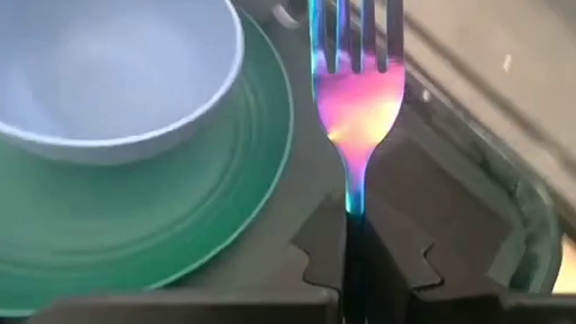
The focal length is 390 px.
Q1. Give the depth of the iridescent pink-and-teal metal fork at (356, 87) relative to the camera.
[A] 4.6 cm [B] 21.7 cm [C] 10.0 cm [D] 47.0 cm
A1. [C] 10.0 cm

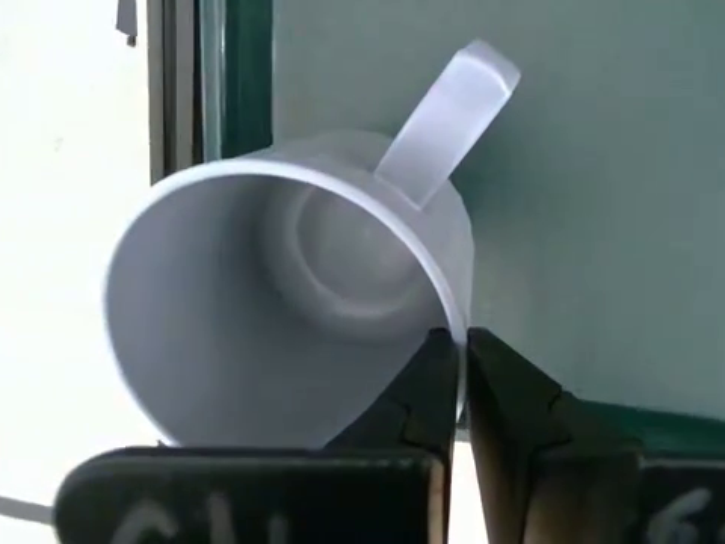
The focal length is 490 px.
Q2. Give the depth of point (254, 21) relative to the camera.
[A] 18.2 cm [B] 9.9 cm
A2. [A] 18.2 cm

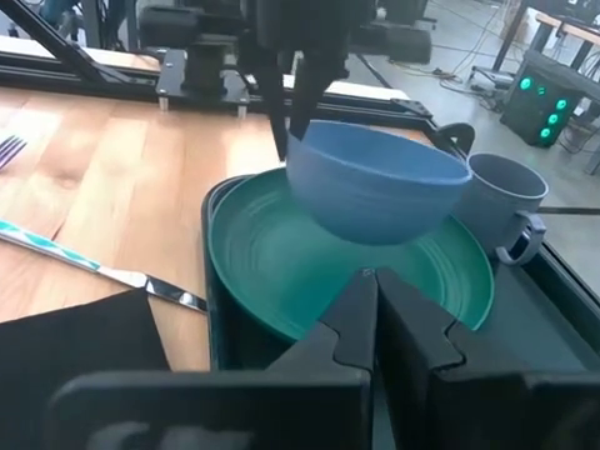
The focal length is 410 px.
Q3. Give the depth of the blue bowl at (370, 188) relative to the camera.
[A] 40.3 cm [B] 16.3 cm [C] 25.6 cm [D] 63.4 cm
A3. [C] 25.6 cm

